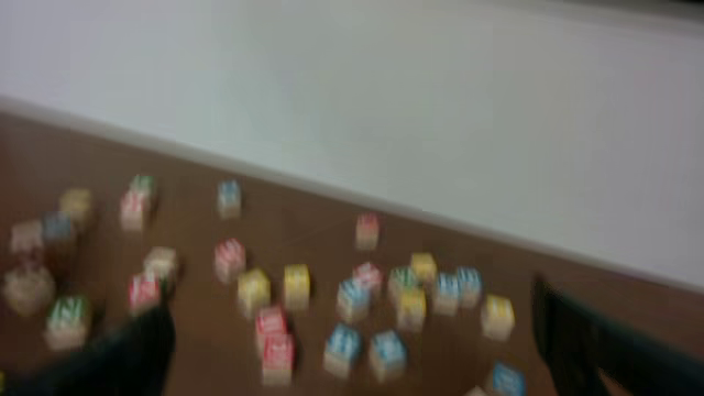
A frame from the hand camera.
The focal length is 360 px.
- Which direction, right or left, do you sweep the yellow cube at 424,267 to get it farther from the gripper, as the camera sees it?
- right
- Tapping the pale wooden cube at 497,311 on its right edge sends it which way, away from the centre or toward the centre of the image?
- toward the centre
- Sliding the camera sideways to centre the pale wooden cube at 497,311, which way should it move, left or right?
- right
